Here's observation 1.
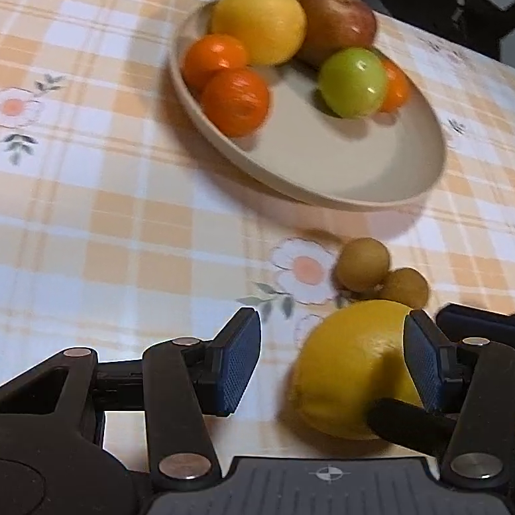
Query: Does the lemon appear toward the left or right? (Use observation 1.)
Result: Right.
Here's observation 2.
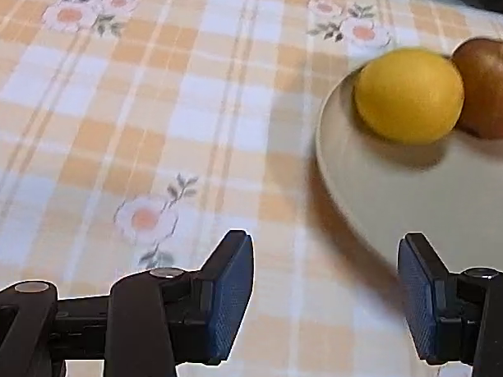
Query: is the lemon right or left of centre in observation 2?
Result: Right.
